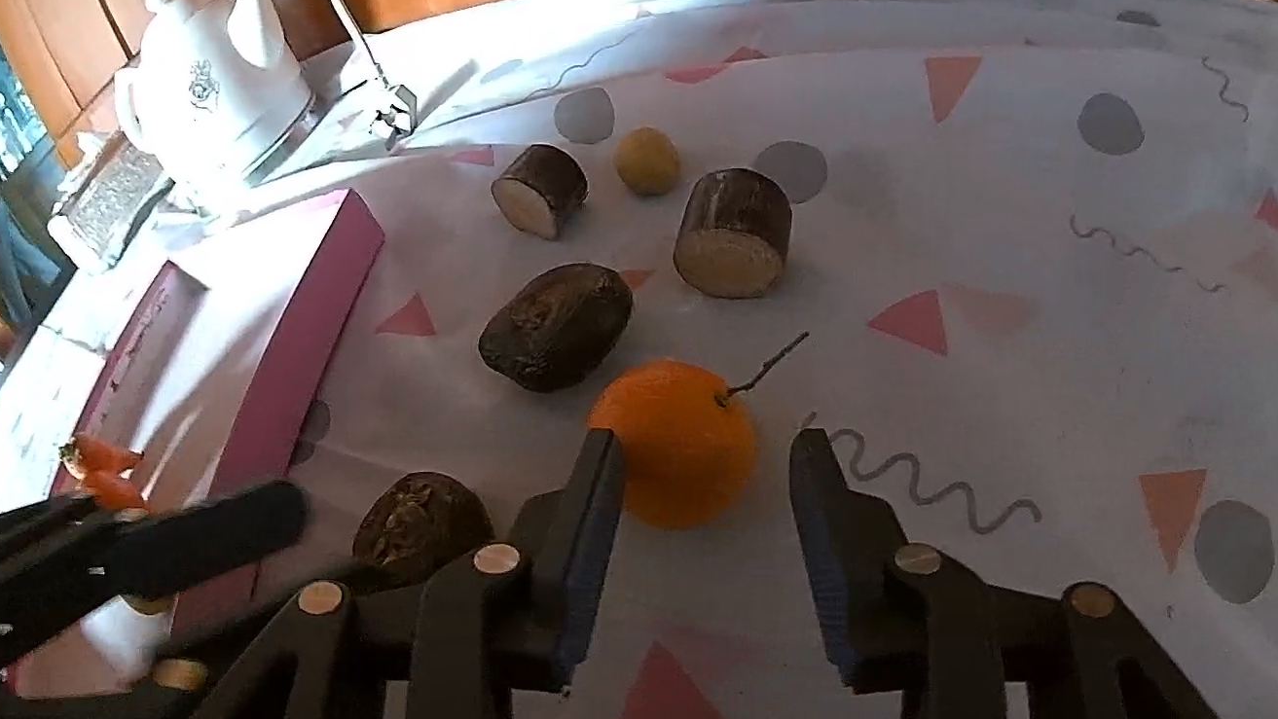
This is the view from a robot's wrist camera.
Sliding a ruler held flat across the picture from its top edge downward, which of the white teapot or the orange at [688, 442] does the ruler reach first?
=> The white teapot
Viewing this image upside down (turned, not mirrored), which side of the small yellow fruit at [645, 157] is the white teapot on, left or right?
=> Right
If the photo were flipped vertically, which side would the white teapot be on, right or left?
=> Left
If the gripper always grabs whichever remaining object is closest to the camera, would it grab the orange at [688, 442] earlier than the small yellow fruit at [645, 157]?
=> Yes
First claim: the orange at [688, 442] is nearer the camera than the white teapot. Second claim: the white teapot is nearer the camera than the orange at [688, 442]. Which is false, the first claim or the second claim?
=> The second claim
